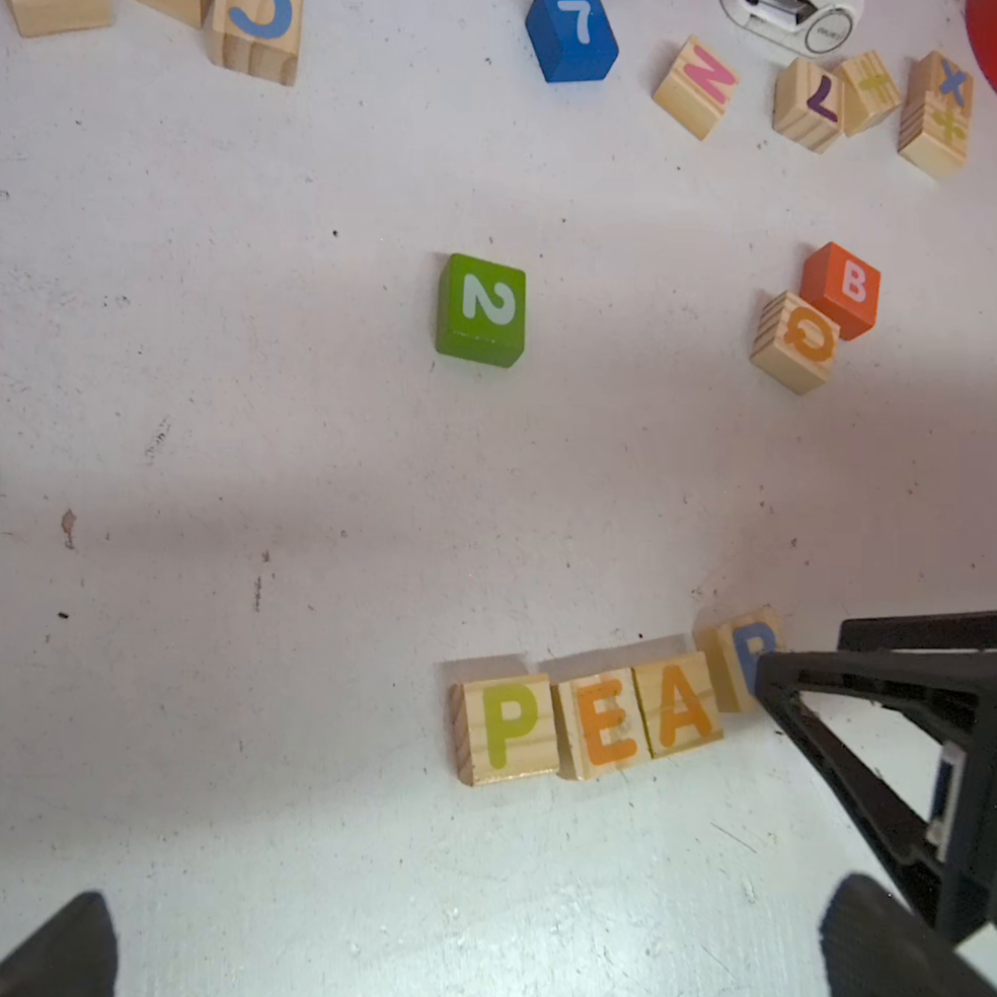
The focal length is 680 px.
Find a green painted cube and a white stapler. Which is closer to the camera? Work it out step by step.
Green painted cube: at (483, 290), depth ≈ 24.1 cm
White stapler: at (794, 3), depth ≈ 33.2 cm
Compare the depths: 24.1 < 33.2
Answer: green painted cube
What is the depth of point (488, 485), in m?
0.244
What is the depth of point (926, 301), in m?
0.339
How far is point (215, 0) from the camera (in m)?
0.242
